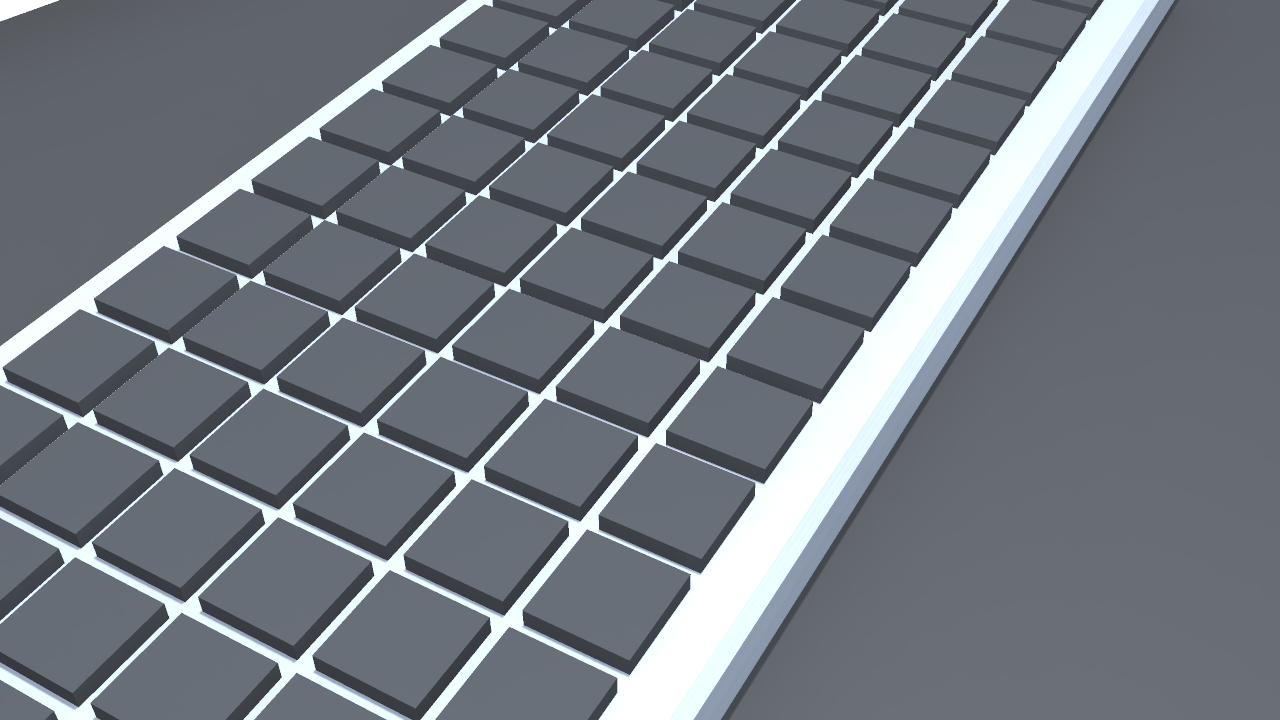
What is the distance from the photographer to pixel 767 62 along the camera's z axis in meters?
0.29

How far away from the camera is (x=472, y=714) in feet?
0.59

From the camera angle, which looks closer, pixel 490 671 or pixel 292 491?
pixel 490 671

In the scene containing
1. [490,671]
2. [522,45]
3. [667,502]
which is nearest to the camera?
[490,671]

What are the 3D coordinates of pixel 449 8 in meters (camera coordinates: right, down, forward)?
(-0.044, -0.081, 0.345)

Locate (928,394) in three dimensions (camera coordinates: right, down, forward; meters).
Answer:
(0.048, 0.006, 0.246)

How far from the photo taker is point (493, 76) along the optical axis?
0.29 meters

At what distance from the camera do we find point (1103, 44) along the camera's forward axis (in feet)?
0.99

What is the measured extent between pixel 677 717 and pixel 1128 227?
0.15 meters

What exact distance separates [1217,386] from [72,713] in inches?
7.16

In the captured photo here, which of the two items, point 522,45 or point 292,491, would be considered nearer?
point 292,491

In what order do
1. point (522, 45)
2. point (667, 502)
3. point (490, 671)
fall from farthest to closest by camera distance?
point (522, 45)
point (667, 502)
point (490, 671)

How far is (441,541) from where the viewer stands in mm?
201

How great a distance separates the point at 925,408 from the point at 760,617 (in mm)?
61

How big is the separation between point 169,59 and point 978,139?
0.18 metres

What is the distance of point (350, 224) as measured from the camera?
0.26 meters

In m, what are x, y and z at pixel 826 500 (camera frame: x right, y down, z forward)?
(0.026, 0.020, 0.211)

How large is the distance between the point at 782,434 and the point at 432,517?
5.1 cm

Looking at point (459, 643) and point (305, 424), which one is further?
point (305, 424)

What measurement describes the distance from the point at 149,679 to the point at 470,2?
0.586 feet

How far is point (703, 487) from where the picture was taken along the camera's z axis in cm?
20.8

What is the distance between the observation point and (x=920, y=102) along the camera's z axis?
28.7 cm

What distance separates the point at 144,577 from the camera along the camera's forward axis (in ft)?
0.65
